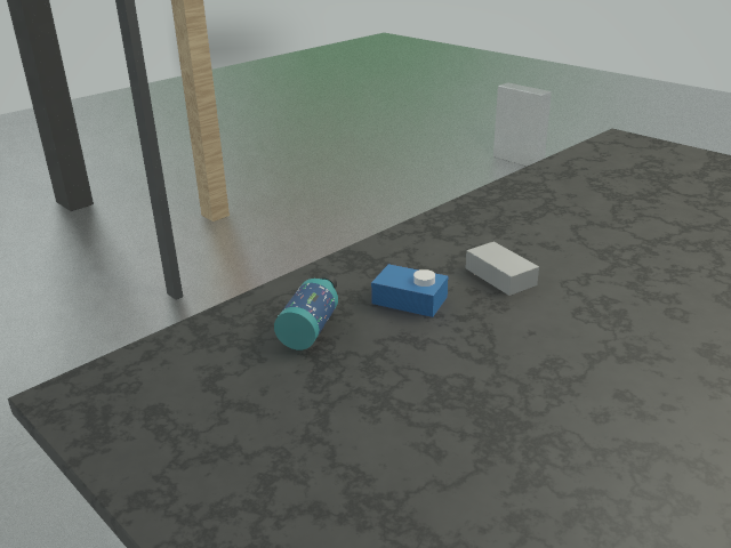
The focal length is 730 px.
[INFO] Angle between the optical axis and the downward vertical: 61 degrees
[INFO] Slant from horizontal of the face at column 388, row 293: 90 degrees
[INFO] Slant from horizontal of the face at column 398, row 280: 0 degrees
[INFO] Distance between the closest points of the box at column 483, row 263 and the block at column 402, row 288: 8.3 centimetres
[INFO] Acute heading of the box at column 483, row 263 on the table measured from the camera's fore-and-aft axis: 31 degrees
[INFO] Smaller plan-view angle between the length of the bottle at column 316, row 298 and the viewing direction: 17 degrees
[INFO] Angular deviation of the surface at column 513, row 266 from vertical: 90 degrees
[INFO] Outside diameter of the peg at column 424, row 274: 3.3 centimetres
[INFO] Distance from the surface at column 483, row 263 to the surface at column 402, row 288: 16.5 centimetres
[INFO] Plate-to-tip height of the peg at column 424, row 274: 1.2 centimetres
